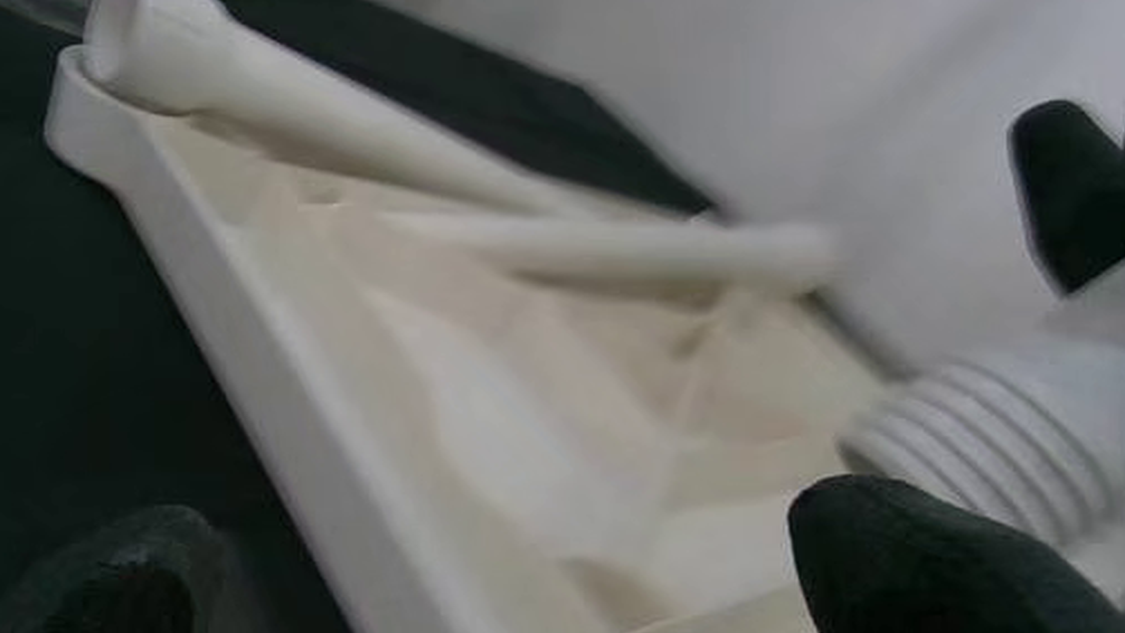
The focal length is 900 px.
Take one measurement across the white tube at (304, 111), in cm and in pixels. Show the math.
Physical size ~ 21.8 cm
Edge pixels: (90, 9), (510, 210)
Apparent size = sqrt((510 - 90)**2 + (210 - 9)**2) = 466 px
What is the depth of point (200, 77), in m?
0.336
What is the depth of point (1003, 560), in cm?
7.2
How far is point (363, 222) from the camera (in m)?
0.399
